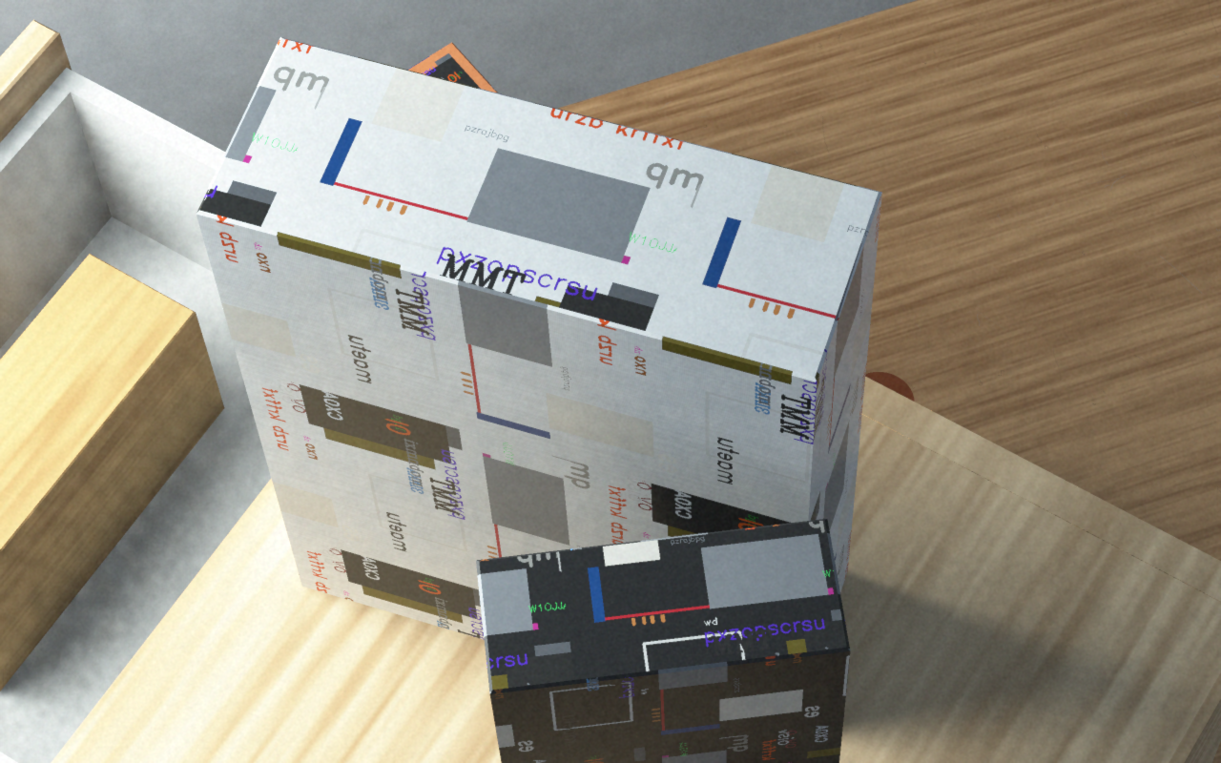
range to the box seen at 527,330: 72.4 centimetres
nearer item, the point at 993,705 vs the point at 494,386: the point at 494,386
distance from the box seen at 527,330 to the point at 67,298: 35.1 centimetres
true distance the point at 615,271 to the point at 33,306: 45.3 centimetres
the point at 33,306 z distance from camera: 111.0 centimetres
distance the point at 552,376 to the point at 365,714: 19.6 centimetres
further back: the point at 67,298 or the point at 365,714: the point at 67,298
